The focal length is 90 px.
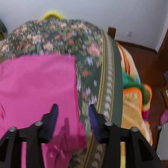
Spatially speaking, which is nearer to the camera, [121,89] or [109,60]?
[121,89]

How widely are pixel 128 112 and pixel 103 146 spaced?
107 millimetres

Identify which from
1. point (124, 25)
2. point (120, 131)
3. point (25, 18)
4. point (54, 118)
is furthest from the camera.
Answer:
point (124, 25)

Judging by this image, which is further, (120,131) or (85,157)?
(85,157)

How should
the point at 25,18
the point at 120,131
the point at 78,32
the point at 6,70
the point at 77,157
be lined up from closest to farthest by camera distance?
1. the point at 120,131
2. the point at 77,157
3. the point at 6,70
4. the point at 78,32
5. the point at 25,18

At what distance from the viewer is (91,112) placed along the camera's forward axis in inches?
3.99

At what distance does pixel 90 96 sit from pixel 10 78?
0.737ft

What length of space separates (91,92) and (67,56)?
0.403 feet

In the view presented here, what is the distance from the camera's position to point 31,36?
0.389 meters

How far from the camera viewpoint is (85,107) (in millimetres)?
190

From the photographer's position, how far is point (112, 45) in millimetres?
310

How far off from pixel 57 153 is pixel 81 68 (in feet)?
0.705

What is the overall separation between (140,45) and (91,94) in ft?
6.310

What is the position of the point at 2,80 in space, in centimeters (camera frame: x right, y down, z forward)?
(-23.7, -1.2, 18.2)

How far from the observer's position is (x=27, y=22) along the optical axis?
0.471 m

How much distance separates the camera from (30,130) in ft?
0.194

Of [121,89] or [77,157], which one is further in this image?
[121,89]

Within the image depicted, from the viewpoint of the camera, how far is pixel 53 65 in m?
0.223

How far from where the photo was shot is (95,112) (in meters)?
0.097

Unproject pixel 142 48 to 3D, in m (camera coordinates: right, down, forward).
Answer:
(1.280, -0.753, 1.522)

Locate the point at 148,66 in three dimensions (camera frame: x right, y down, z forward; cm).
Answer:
(113.1, -30.7, 124.2)

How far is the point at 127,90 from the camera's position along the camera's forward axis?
22.6 cm

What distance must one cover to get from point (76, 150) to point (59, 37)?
441 mm
